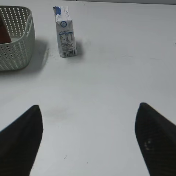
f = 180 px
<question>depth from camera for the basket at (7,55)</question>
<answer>38.6 cm</answer>
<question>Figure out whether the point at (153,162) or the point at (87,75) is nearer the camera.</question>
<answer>The point at (153,162)</answer>
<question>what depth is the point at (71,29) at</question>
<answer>40.4 cm</answer>
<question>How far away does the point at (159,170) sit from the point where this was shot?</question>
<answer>9.1 cm</answer>
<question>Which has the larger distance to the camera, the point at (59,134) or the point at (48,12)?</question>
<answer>The point at (48,12)</answer>
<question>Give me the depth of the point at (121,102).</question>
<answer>37.4 cm</answer>
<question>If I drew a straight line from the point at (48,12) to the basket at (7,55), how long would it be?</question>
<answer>29.6 cm</answer>
